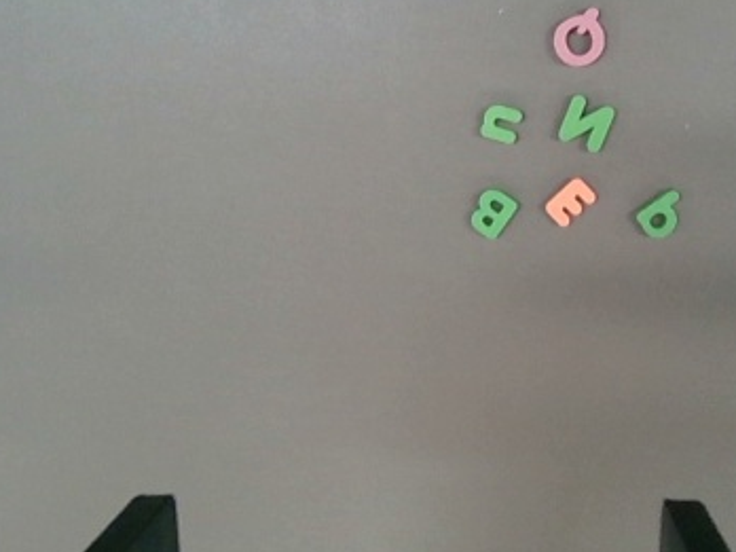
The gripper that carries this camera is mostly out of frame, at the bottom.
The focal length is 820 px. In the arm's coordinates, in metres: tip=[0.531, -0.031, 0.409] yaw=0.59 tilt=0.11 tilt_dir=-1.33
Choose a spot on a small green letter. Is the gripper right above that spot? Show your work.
Small green letter: pixel (493, 214)
Where the gripper would land: (476, 214)
Error right in the image ≈ 0.012 m
Error up in the image ≈ -0.001 m
Image right, in the arm's axes = (cos(yaw), sin(yaw)) = (cos(0.59), sin(0.59)) = (0.831, 0.556)
Image up, in the arm's axes = (-sin(yaw), cos(yaw)) = (-0.556, 0.831)
Move = error right × image right + error up × image up = 0.012 × (0.831, 0.556) + (-0.001) × (-0.556, 0.831) = (0.011, 0.006) m
Target = tip + move = (0.531, -0.031) + (0.011, 0.006) = (0.542, -0.025) m
Length of the move = √(0.011² + 0.006²) = 0.013 m
Lined up (within 0.02 m)? 0.013 < 0.02, so yes
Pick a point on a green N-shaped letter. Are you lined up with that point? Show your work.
Green N-shaped letter: pixel (578, 121)
Where the gripper would land: (476, 214)
Error right in the image ≈ 0.071 m
Error up in the image ≈ 0.062 m
Image right, in the arm's axes = (cos(yaw), sin(yaw)) = (cos(0.59), sin(0.59)) = (0.831, 0.556)
Image up, in the arm's axes = (-sin(yaw), cos(yaw)) = (-0.556, 0.831)
Move = error right × image right + error up × image up = 0.071 × (0.831, 0.556) + 0.062 × (-0.556, 0.831) = (0.025, 0.091) m
Target = tip + move = (0.531, -0.031) + (0.025, 0.091) = (0.556, 0.060) m
Length of the move = √(0.025² + 0.091²) = 0.094 m
Lined up (within 0.02 m)? 0.094 ≥ 0.02, so no
